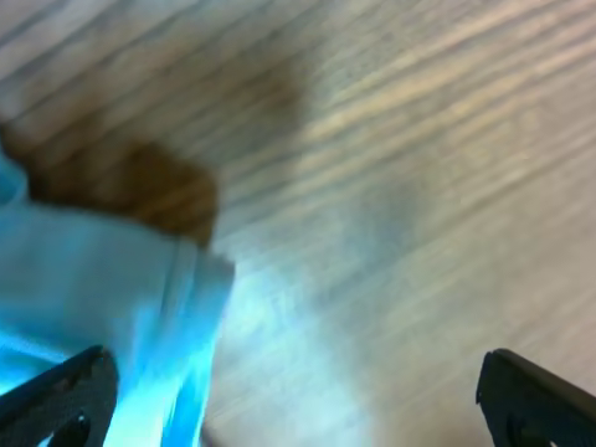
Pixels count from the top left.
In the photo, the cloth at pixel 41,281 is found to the left of the gripper.
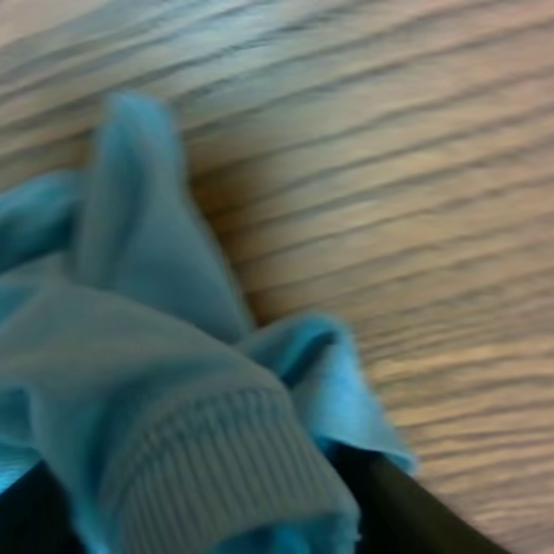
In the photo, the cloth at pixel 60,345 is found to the left of the gripper.
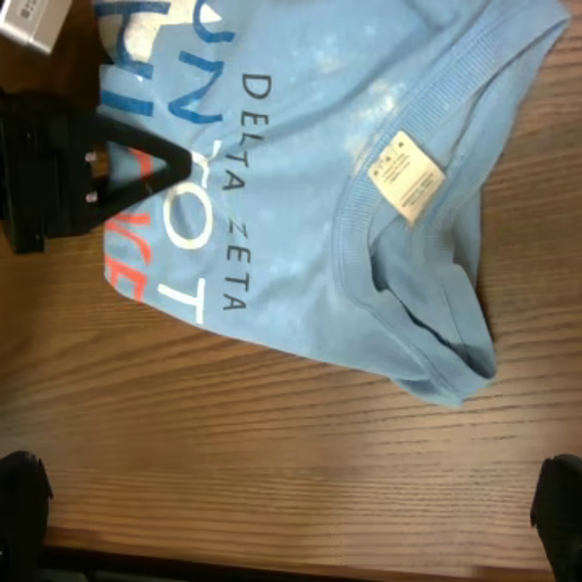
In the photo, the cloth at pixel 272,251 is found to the left of the gripper.
